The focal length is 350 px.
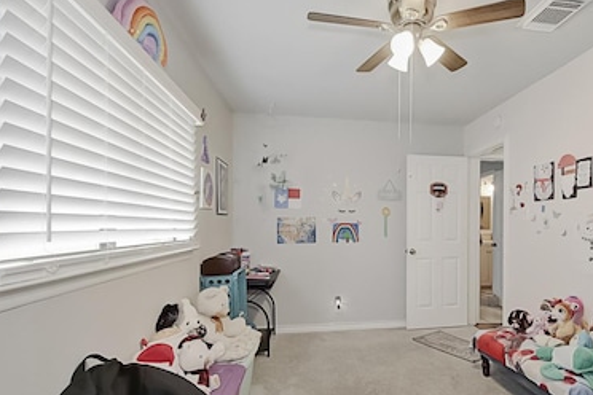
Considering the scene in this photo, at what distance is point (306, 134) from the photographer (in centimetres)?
419

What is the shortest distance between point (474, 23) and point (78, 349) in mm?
2173

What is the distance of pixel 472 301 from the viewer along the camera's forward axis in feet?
12.8

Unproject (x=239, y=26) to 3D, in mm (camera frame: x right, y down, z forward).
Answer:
(-297, -1071, 2446)

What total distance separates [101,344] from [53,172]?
2.29 ft

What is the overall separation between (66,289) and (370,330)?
132 inches

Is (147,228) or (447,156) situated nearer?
(147,228)

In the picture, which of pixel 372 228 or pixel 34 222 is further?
pixel 372 228

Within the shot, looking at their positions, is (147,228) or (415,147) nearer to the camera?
(147,228)

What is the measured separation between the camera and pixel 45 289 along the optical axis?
121 centimetres

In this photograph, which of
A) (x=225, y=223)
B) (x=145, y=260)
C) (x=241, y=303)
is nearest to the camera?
(x=145, y=260)

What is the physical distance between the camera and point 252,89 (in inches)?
138

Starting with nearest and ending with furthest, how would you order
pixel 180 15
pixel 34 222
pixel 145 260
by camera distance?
pixel 34 222
pixel 145 260
pixel 180 15

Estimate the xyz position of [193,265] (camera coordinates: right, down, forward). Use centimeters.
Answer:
(-72, 54, 283)

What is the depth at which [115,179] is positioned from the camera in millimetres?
1722

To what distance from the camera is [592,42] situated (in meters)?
2.14

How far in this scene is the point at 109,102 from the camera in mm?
1666

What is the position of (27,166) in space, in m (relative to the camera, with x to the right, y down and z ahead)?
(-0.75, -0.08, 1.21)

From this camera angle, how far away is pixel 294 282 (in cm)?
408

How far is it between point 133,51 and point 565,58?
9.31 feet

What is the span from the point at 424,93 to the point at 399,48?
5.47 feet

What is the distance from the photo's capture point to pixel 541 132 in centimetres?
273

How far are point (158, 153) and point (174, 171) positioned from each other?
0.26 metres
